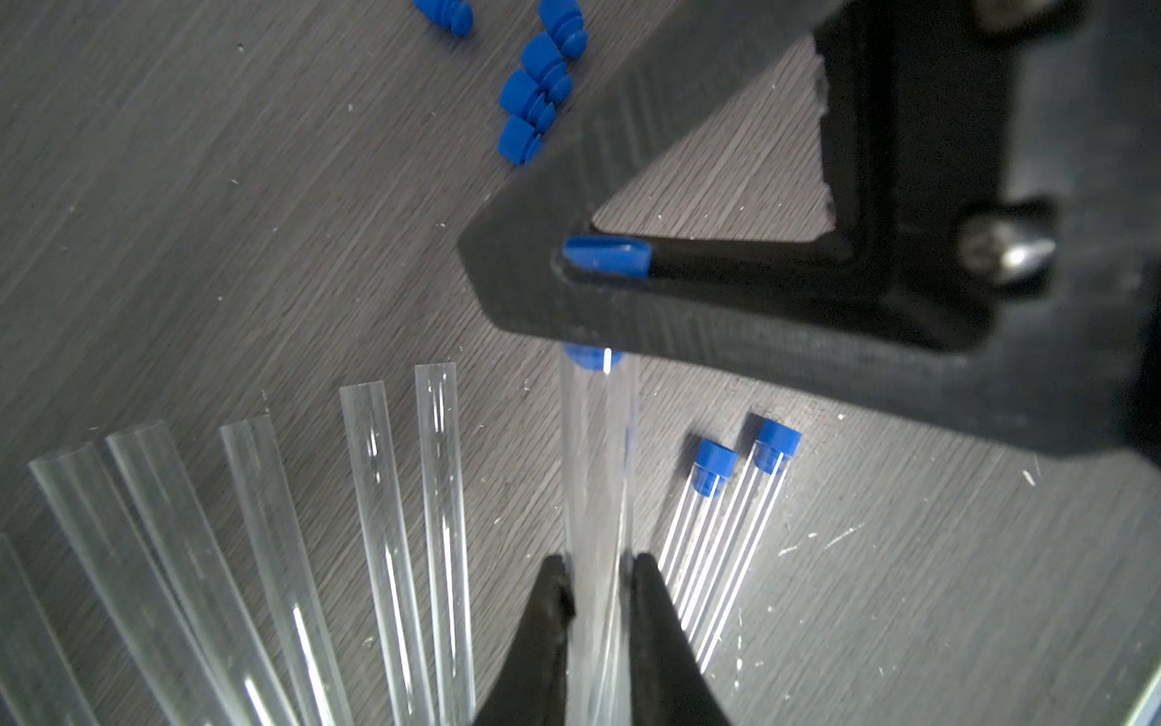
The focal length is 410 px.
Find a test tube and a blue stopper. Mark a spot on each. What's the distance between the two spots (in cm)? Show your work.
Test tube: pixel (248, 437), depth ≈ 16.3 cm
Blue stopper: pixel (542, 58), depth ≈ 15.7 cm
Difference in the image plane ≈ 18.3 cm
Depth difference = 16.3 − 15.7 = 0.6 cm
Total distance = √(difference in the image plane² + depth difference²) = √(18.3² + 0.6²) = 18.3 cm
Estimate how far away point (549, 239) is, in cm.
5.6
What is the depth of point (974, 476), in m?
0.19
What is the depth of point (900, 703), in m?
0.19
